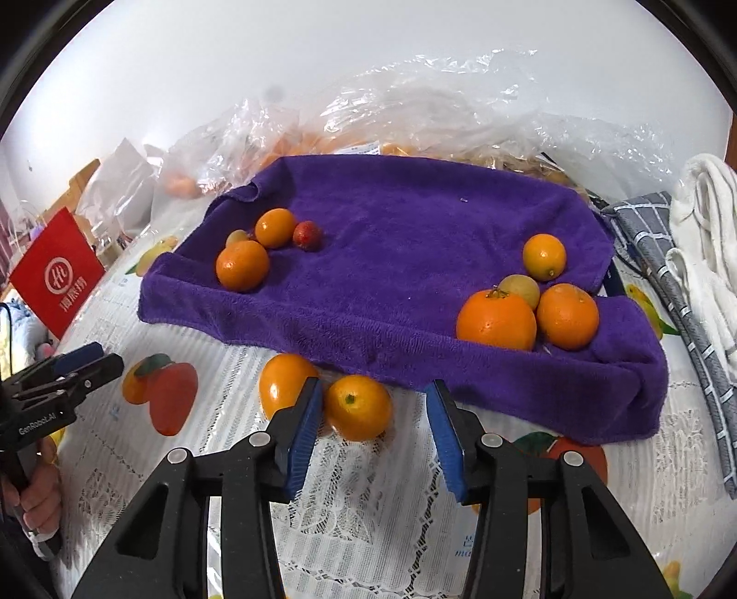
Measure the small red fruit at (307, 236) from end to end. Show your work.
Physical size ≈ 2.2 cm
Edges: (303, 249), (312, 221)
Size in the image = √((312 - 303)² + (249 - 221)²) = 29 px
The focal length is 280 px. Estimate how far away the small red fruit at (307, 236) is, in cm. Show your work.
Distance = focal length × physical size / size in the image = 280 × 2.2 / 29 = 21.2 cm
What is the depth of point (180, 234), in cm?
27.0
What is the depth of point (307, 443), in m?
0.087
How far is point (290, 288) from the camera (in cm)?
19.0
